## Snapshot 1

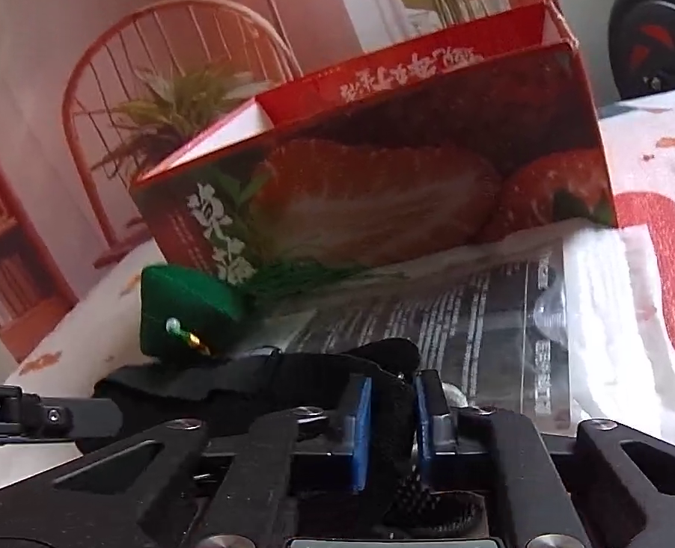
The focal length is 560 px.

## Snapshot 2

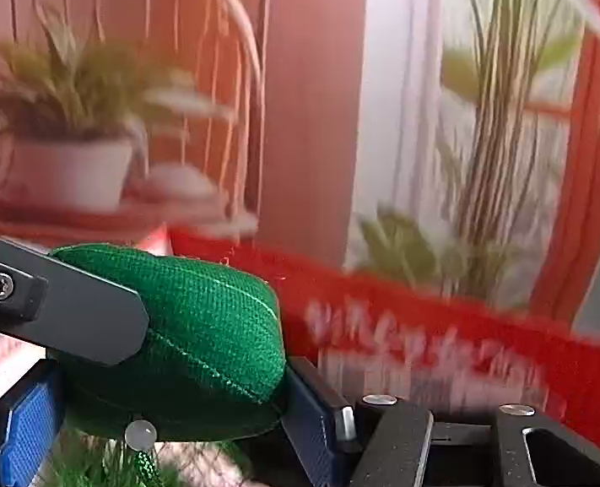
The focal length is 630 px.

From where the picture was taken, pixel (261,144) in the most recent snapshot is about 72.6 centimetres away.
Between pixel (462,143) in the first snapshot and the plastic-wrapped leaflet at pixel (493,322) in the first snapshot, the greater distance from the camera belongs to pixel (462,143) in the first snapshot.
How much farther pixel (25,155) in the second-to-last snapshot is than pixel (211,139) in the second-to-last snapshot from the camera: 37.7 centimetres.
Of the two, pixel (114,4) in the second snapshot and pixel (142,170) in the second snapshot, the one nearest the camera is pixel (114,4) in the second snapshot.
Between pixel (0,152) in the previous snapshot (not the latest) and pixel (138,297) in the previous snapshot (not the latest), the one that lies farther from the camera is pixel (0,152) in the previous snapshot (not the latest).
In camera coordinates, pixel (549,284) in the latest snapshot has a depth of 85.3 centimetres.
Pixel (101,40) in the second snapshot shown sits 64.0 centimetres from the camera.
